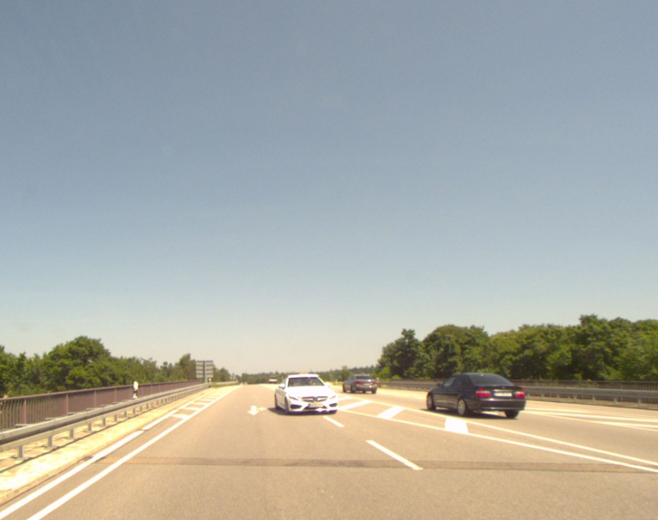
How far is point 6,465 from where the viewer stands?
723 cm

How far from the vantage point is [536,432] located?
12.4 m

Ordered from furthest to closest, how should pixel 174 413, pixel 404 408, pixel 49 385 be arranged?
pixel 49 385
pixel 404 408
pixel 174 413

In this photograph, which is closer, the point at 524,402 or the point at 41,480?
the point at 41,480

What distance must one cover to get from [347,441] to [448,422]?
15.8 ft

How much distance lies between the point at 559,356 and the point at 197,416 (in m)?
52.7

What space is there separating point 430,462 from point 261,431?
5.85 metres

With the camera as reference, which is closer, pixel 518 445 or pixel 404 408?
pixel 518 445

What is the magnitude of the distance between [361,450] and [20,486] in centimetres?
623

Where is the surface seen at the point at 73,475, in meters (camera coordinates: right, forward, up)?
(-4.34, 7.03, -3.54)

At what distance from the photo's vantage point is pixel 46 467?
7.25 m

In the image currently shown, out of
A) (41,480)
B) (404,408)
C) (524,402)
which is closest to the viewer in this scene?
(41,480)

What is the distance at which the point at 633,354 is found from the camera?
167 feet

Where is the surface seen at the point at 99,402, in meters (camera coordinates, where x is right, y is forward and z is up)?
(-7.75, 14.55, -4.60)

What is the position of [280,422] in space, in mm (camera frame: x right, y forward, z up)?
(-1615, 14817, -5194)

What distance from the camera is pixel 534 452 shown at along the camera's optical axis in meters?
9.27

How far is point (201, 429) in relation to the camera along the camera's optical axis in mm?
13052

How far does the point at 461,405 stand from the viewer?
600 inches

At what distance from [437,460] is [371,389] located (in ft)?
82.4

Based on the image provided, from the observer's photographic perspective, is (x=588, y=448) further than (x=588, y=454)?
Yes

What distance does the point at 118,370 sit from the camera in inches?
2336

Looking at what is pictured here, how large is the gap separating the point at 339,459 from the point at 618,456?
5026 millimetres

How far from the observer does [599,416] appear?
1807 centimetres
